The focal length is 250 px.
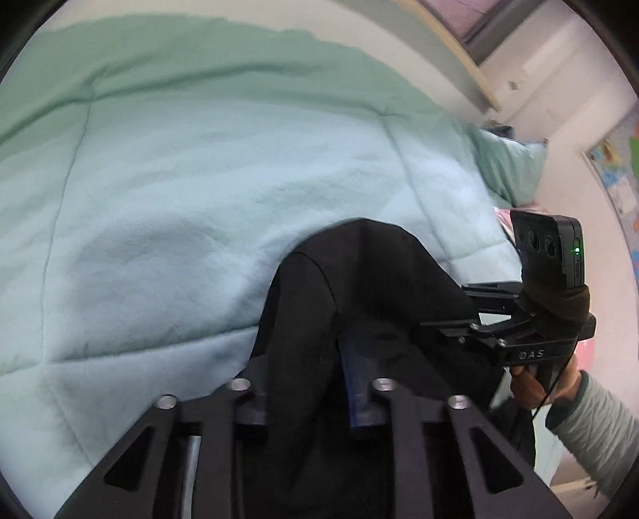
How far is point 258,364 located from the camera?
9.1 cm

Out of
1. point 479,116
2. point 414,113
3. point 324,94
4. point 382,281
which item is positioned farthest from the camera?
point 479,116

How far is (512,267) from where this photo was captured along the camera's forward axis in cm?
41.2

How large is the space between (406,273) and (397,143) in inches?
9.05

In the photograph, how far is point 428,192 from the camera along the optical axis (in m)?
0.305

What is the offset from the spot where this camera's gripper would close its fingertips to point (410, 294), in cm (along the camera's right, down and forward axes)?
(7.3, -1.7, 5.0)

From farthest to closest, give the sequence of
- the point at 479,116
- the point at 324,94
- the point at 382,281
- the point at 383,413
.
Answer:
the point at 479,116, the point at 324,94, the point at 382,281, the point at 383,413

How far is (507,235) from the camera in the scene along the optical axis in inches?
18.66

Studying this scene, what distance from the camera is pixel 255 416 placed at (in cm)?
6.6

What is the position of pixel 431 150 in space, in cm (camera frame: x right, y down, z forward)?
(20.5, -21.7, 36.6)

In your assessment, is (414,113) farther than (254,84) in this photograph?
Yes

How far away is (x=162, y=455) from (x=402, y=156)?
0.372 m

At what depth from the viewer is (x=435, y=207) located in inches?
11.84

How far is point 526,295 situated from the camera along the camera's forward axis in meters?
0.151

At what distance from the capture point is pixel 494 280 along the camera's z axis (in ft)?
1.099

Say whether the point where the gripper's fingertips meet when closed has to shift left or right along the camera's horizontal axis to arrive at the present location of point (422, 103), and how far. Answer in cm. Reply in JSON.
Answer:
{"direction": "right", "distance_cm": 21.5}

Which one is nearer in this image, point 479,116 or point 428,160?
point 428,160

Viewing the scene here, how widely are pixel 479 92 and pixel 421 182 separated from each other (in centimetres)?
52.3

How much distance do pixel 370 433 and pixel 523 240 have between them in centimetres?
18.9

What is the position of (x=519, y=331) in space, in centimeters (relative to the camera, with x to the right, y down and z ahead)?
(15.6, 4.6, 13.7)

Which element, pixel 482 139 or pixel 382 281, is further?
pixel 482 139

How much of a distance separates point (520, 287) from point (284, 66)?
1.147 ft

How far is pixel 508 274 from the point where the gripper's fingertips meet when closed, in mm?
458

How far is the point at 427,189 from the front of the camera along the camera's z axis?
307 millimetres

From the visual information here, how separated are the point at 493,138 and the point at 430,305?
590 millimetres

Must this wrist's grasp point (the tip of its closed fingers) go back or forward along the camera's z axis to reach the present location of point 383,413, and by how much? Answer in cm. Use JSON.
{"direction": "back", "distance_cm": 6.4}

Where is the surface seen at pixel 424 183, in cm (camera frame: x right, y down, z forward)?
(15.2, -12.4, 30.8)
